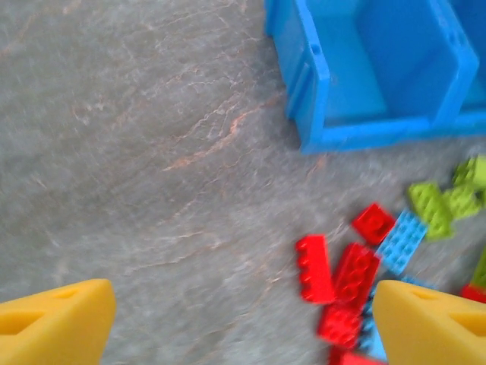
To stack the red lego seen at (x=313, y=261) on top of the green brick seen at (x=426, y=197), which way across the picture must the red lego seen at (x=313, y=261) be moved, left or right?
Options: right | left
right
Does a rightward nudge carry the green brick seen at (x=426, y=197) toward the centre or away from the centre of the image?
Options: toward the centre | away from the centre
away from the centre
